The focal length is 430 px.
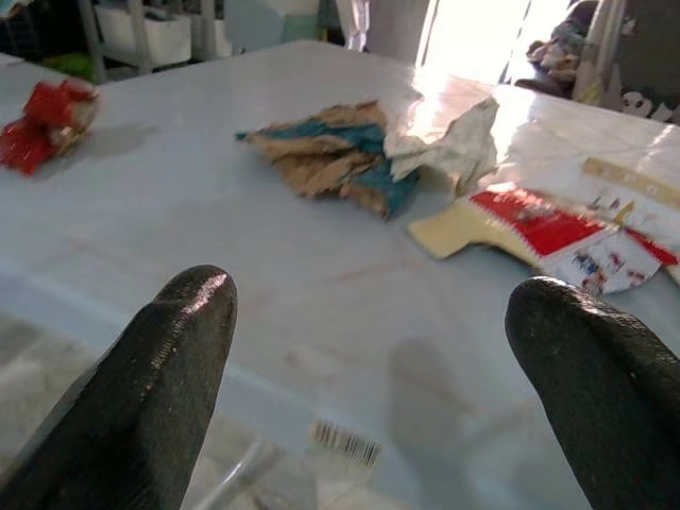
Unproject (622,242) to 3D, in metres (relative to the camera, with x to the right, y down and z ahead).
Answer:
(0.191, -0.007, 0.293)

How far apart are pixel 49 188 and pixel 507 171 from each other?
37.3cm

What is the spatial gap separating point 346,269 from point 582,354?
0.180 meters

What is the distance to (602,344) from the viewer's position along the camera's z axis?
0.071m

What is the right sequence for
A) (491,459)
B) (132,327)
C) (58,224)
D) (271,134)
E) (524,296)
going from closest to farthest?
(132,327), (524,296), (491,459), (58,224), (271,134)

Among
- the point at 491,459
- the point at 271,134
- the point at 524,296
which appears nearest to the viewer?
the point at 524,296

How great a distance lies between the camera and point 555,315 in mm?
85

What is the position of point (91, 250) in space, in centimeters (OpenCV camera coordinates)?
(-13.5, -0.1, 23.2)

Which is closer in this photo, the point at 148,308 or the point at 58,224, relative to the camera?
the point at 148,308

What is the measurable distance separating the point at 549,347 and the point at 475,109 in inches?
12.66

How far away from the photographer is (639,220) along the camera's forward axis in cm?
34.9

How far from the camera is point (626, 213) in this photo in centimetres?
35.6

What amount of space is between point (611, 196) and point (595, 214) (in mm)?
36

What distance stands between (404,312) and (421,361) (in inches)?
1.28

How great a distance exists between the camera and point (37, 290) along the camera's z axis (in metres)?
0.206

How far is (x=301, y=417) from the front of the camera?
0.176 meters

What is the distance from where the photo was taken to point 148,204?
10.95 inches

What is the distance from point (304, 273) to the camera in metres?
0.242

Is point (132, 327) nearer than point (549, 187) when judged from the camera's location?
Yes

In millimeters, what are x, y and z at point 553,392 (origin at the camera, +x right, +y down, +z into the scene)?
(42, 28, 85)

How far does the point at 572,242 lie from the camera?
0.287m

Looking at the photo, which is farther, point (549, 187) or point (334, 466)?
point (549, 187)

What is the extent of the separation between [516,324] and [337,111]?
1.084 ft
